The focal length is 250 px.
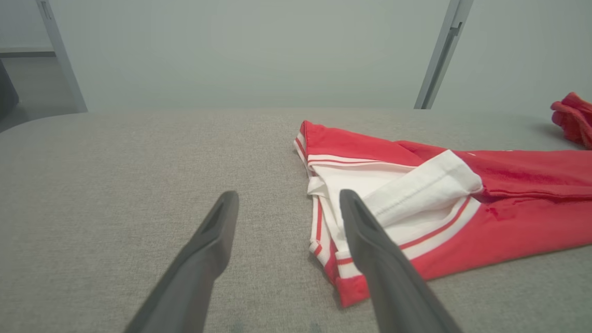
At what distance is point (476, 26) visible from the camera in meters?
0.695

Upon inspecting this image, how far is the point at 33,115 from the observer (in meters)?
1.330

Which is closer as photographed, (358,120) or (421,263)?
(421,263)

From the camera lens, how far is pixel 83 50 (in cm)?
55.7

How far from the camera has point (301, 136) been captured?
0.940ft

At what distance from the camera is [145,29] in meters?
0.562

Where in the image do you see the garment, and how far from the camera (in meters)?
(480, 215), 0.210 meters

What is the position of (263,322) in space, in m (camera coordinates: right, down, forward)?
(-0.020, 0.095, 0.148)

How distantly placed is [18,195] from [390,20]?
763 mm

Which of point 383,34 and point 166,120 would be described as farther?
point 383,34

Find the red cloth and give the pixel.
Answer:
[586,121]

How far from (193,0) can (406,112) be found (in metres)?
0.503

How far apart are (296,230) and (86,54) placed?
2.201 ft

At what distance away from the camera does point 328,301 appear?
0.160 metres

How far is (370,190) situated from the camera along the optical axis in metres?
0.214

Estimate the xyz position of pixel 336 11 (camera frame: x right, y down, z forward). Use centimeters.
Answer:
(9.7, -36.9, 61.7)

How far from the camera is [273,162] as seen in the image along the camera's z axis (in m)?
0.279

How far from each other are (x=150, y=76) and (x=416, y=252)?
679 millimetres

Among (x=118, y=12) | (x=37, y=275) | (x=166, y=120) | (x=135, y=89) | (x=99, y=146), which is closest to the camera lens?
(x=37, y=275)
